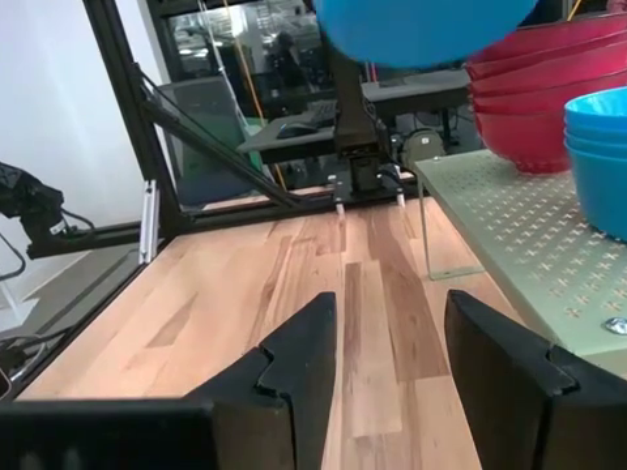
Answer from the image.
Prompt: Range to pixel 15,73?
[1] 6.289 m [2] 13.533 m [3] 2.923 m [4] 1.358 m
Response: 3

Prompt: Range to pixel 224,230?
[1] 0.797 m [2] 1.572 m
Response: 1

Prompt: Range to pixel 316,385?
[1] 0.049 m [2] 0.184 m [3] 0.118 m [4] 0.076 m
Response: 4

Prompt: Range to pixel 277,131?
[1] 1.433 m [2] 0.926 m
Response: 1

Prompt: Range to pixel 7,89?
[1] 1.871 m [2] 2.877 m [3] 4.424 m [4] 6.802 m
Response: 2

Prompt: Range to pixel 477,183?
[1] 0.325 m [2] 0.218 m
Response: 1

